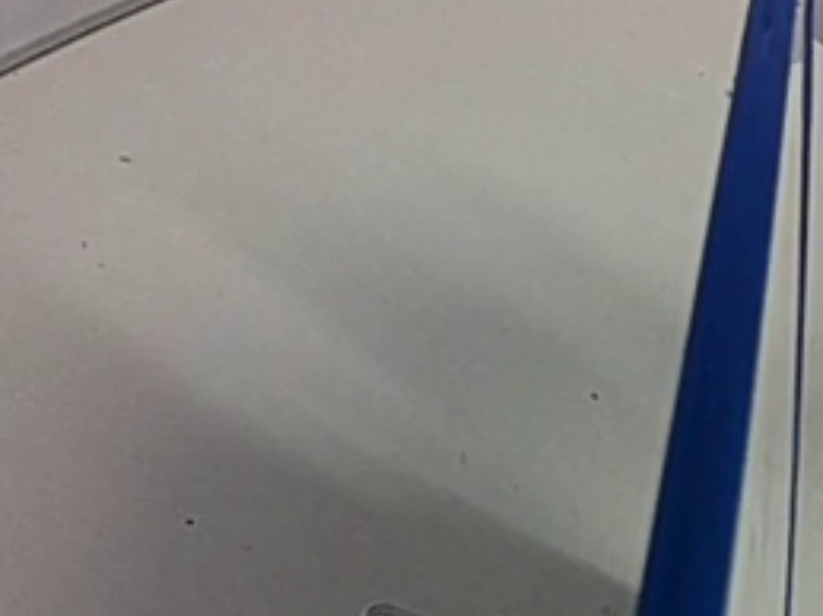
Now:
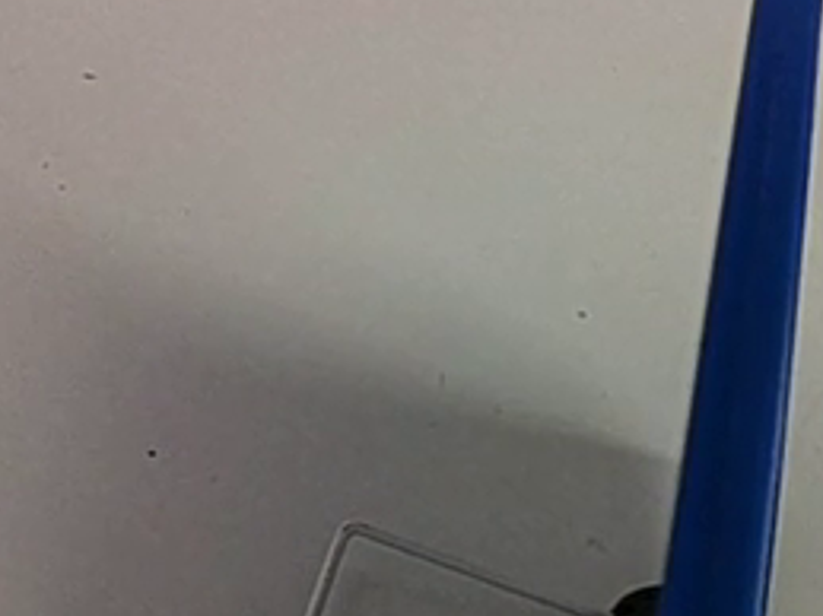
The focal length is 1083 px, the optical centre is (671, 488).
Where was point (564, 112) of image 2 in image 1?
[576, 201]
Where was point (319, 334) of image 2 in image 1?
[347, 413]
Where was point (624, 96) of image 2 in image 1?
[633, 185]
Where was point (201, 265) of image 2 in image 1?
[234, 344]
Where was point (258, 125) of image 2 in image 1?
[287, 210]
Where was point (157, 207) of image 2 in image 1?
[191, 288]
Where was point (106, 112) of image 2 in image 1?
[141, 194]
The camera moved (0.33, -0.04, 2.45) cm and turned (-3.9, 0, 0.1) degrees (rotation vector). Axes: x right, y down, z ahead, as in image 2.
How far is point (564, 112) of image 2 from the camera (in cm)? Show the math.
Match in image 1: (576, 201)
Lens distortion: too large to triangulate
Depth by eye ~ 51.0 cm
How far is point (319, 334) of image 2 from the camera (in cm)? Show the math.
Match in image 1: (347, 413)
Lens distortion: too large to triangulate
Depth by eye ~ 39.4 cm
